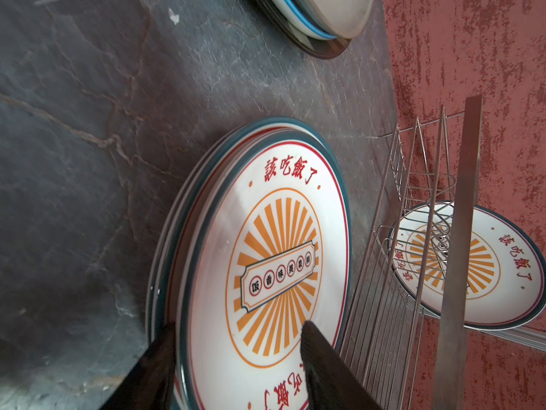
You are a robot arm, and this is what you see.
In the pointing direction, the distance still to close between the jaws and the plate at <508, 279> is 170 millimetres.
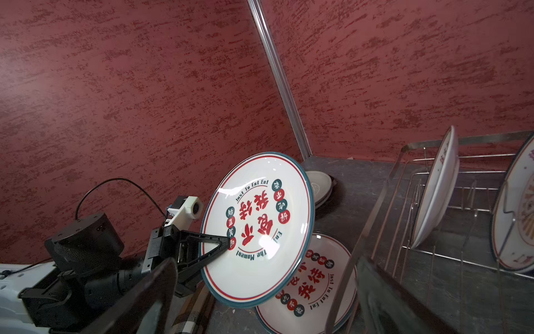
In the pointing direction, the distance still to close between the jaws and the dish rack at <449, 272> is 112 millimetres.
